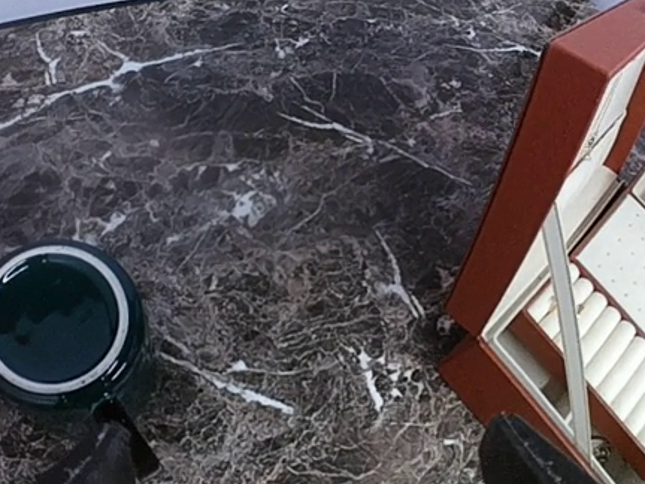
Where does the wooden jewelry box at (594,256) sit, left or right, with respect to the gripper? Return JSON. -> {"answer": "right"}
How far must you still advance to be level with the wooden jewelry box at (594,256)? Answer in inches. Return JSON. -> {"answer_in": 8.1}
